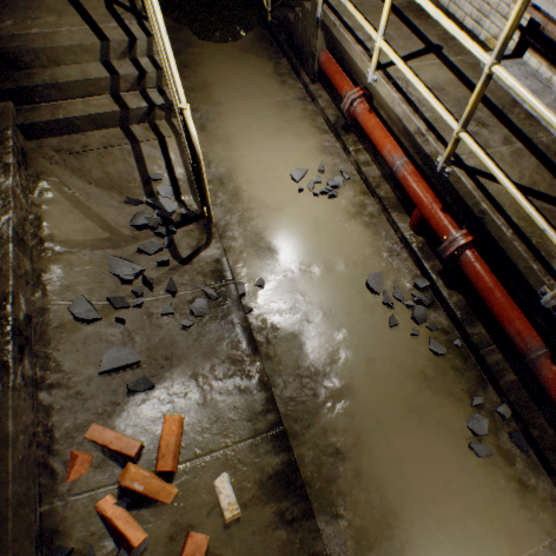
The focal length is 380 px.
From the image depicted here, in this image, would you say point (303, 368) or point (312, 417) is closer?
point (312, 417)

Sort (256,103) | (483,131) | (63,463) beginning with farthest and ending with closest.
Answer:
(256,103) > (483,131) > (63,463)

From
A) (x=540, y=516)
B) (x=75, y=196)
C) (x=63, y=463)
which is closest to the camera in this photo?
(x=63, y=463)

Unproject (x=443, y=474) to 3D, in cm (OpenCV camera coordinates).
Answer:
(116, 137, 253)

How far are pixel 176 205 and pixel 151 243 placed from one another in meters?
0.51

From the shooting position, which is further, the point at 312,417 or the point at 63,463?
the point at 312,417

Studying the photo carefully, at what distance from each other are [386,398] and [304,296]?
3.54ft

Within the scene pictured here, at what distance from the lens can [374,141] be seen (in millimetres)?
3746

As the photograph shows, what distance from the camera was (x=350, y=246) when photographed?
358 centimetres

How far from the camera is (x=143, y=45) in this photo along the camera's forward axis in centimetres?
362

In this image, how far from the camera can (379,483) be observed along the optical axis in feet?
8.22

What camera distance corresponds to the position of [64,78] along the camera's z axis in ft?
11.4

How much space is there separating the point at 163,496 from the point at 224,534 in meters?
0.42

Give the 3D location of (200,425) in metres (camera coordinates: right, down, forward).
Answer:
(-0.50, 0.99, 2.55)

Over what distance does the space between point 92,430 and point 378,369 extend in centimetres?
200

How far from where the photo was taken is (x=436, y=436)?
267 cm

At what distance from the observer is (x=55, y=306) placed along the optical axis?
2.69 m

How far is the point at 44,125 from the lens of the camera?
345 cm

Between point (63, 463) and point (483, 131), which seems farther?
point (483, 131)

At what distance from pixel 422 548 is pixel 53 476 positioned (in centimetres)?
223

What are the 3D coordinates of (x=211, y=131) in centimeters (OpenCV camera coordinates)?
(-75, -169, 443)

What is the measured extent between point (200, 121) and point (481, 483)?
447cm

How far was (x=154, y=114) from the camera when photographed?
12.0ft
